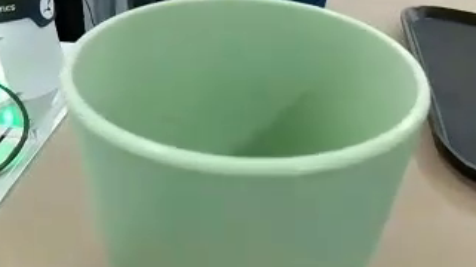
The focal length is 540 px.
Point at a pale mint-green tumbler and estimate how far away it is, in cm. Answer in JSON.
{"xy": [246, 215], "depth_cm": 9.8}
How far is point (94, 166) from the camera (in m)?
0.112
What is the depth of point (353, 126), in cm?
15.7
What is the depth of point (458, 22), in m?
0.594
